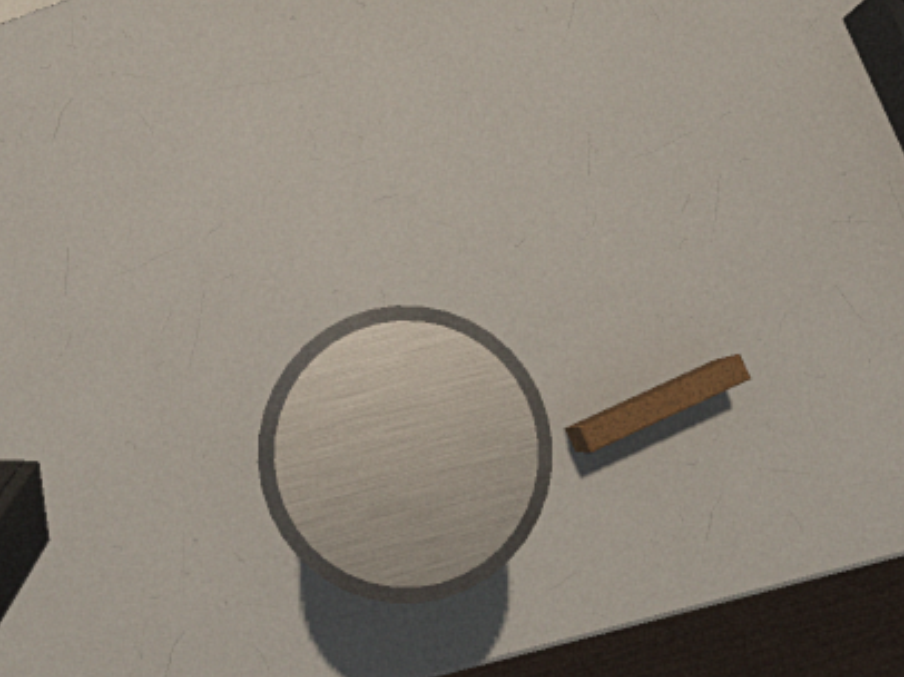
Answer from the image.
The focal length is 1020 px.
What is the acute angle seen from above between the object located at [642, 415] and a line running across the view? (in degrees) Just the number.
24
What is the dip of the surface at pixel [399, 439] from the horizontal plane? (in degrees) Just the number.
0
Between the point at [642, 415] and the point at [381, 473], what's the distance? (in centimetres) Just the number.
13.0
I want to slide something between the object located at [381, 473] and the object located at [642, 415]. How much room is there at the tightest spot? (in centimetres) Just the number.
2.7
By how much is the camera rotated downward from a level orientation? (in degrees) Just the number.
82
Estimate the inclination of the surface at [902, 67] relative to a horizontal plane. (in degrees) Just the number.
89
